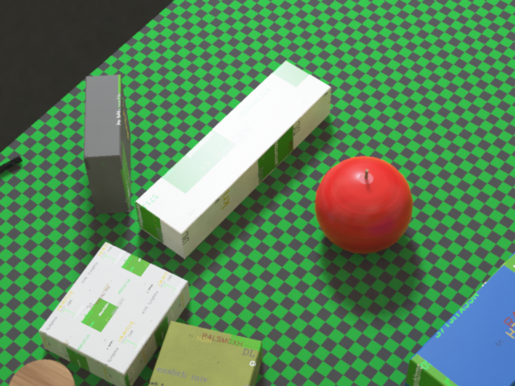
Prompt: Which is more close to camera, the point at <204, 47> or the point at <121, 290>?
A) the point at <121, 290>
B) the point at <204, 47>
Response: A) the point at <121, 290>

Prompt: Depth-wise, how much farther is the point at <382, 96> than the point at <349, 236>?
A) 134 mm
B) 21 mm
C) 73 mm
D) 39 mm
Response: A) 134 mm

Prompt: how far away is the box @ <233, 158> from the camera in this shot
A) 507 mm
B) 943 mm
Response: B) 943 mm

Prompt: what is distance of the point at <369, 289> to the camera
A) 912 mm
B) 2141 mm
C) 3280 mm
D) 1397 mm
Response: A) 912 mm

Prompt: i need the depth for the point at <475, 274>
A) 111 mm
B) 454 mm
C) 224 mm
D) 918 mm
Response: D) 918 mm

Prompt: Depth to the point at <243, 351>, please.
A) 853 mm
B) 2198 mm
C) 1369 mm
Response: A) 853 mm

